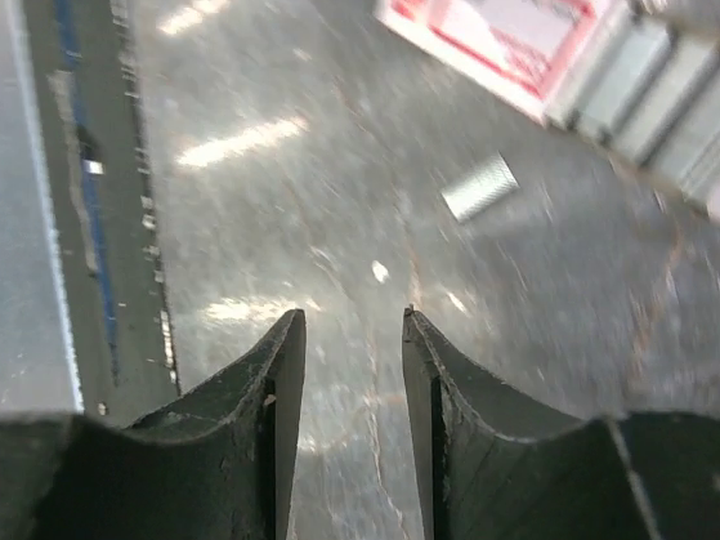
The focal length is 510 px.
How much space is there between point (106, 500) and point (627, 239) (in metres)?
0.155

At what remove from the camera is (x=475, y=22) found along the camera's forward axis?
0.501 ft

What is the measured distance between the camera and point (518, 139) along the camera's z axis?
16.7cm

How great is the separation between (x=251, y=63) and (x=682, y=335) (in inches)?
8.01

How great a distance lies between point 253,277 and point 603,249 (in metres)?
0.159

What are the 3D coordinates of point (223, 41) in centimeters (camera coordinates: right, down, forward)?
(-6.6, -11.0, 24.0)

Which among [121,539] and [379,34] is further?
[379,34]

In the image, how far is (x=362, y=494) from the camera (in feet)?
0.747

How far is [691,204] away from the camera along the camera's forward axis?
0.141 meters

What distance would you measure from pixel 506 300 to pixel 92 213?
273 millimetres

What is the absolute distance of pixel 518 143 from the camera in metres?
0.167

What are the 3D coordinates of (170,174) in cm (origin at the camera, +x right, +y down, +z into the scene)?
(-10.5, -5.3, 27.7)

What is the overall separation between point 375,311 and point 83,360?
0.255m

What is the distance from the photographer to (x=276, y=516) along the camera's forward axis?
0.099 meters

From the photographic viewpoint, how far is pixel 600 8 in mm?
138

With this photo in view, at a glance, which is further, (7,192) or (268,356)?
(7,192)

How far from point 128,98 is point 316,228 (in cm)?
15.5

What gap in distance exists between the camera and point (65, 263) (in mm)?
353

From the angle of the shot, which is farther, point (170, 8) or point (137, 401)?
point (137, 401)

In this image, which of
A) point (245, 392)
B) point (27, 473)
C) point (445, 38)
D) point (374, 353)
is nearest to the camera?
point (27, 473)

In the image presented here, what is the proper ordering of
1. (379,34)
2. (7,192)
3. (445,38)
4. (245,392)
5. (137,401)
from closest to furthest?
(245,392) < (445,38) < (379,34) < (137,401) < (7,192)

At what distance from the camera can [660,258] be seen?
5.84 inches

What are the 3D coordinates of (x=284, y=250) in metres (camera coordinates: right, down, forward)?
(-0.035, -0.009, 0.235)
